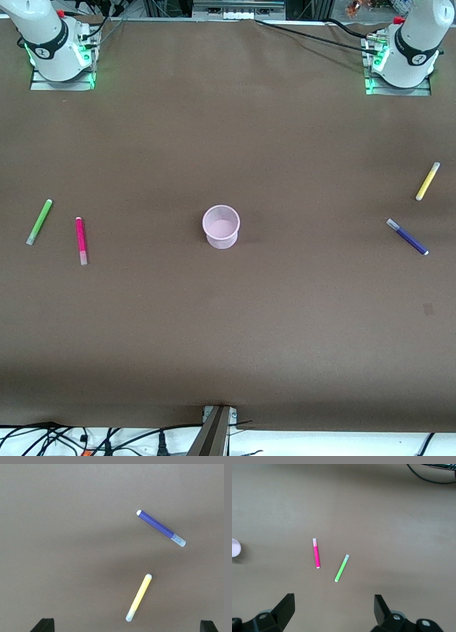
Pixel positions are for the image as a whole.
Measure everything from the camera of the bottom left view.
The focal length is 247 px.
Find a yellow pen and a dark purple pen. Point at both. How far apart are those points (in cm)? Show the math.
Yellow pen: at (139, 597), depth ≈ 59.2 cm
Dark purple pen: at (160, 527), depth ≈ 55.9 cm
Offset across the image ≈ 17.4 cm
Depth offset = 59.2 - 55.9 = 3.3 cm
Total distance = sqrt(offset across the image^2 + depth offset^2) = sqrt(17.4^2 + 3.3^2) = 17.7 cm
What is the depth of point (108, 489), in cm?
54.6
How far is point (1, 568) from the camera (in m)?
0.586
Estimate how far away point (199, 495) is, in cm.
54.9
